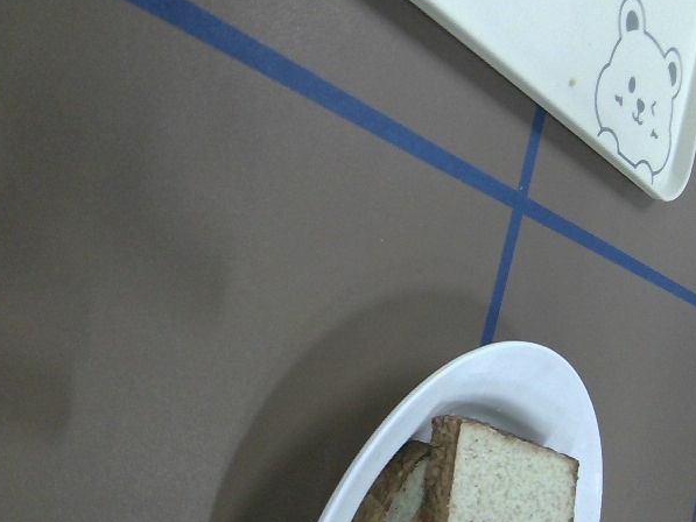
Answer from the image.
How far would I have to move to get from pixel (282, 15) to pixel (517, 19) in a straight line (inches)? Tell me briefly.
~5.6 inches
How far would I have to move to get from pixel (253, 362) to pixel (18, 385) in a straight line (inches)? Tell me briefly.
~3.1 inches
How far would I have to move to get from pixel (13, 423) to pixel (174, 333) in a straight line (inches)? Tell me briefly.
~2.1 inches
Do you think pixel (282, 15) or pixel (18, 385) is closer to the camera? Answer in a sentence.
That would be pixel (18, 385).
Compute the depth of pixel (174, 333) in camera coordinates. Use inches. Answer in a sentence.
The depth is 7.4 inches.
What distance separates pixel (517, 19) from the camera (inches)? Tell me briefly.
11.2 inches or so.
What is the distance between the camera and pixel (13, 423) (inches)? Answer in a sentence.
It's roughly 6.3 inches from the lens.
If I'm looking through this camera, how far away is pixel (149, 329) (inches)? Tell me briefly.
7.2 inches.
